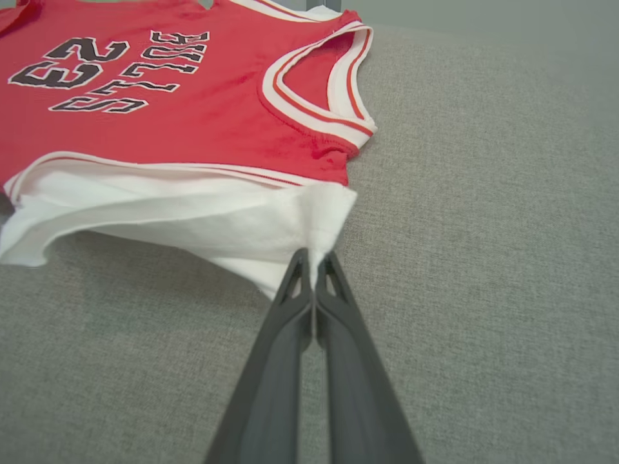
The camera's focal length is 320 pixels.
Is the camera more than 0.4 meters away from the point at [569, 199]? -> no
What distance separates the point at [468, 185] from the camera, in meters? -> I'd say 0.200 meters.
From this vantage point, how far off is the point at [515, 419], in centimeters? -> That's 13.4 centimeters.
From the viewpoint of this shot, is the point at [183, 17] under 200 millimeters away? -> no
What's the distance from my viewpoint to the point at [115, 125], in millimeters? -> Depth: 217 millimeters.
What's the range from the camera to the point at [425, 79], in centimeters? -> Close to 27.2 centimeters.
